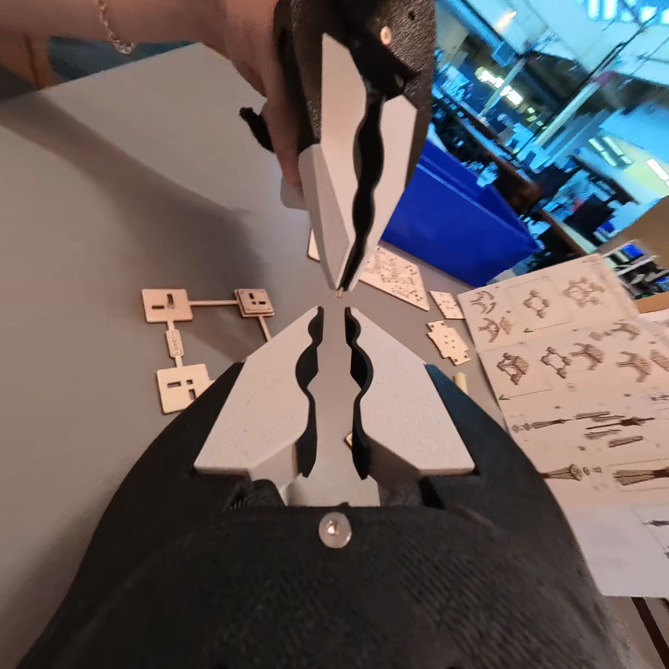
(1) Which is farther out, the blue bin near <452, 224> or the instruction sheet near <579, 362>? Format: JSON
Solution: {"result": "blue bin"}
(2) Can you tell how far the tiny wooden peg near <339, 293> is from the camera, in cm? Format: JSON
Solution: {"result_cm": 15.5}
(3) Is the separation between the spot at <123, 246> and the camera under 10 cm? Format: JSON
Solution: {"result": false}
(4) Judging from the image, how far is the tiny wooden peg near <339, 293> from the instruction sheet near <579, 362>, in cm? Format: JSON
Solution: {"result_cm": 29.1}
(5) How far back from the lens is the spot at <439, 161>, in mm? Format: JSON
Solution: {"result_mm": 504}
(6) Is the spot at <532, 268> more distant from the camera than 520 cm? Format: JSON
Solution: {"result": false}
